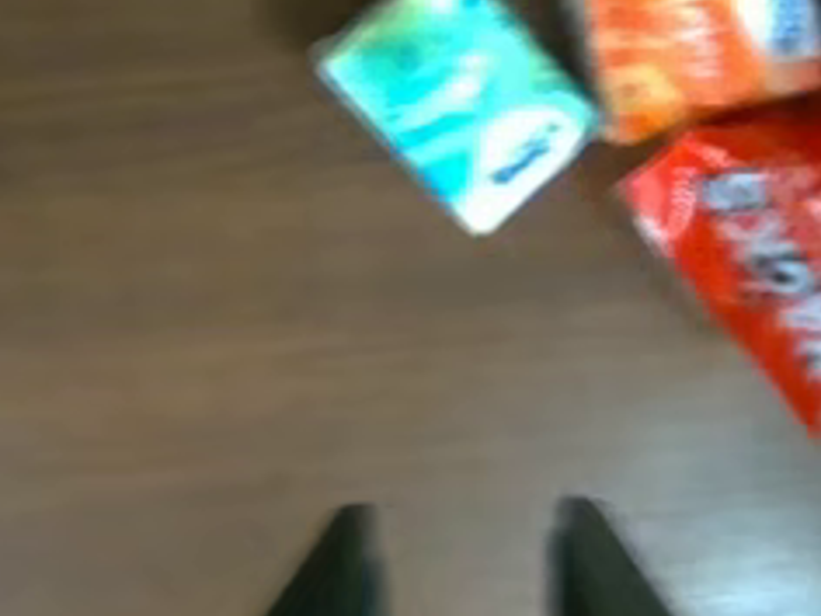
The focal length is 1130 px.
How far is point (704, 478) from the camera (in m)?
0.40
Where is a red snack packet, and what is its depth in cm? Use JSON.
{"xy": [794, 207], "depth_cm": 34.6}
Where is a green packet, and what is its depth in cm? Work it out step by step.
Position in the image: (440, 71)
Edges: (379, 4), (542, 185)
Size in the image = √((542 − 379)² + (185 − 4)²) = 244 px
Real size ≈ 7.5 cm
Depth = focal length × real size ÷ size in the image = 1130 × 7.5 ÷ 244 = 34.7 cm
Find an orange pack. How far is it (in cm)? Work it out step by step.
Position in the image: (700, 22)
Edges: (588, 66), (813, 7)
Size in the image = √((813 − 588)² + (66 − 7)²) = 233 px
Real size ≈ 7.7 cm
Depth = focal length × real size ÷ size in the image = 1130 × 7.7 ÷ 233 = 37.3 cm
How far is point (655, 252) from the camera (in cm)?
39.0
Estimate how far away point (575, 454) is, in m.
0.39
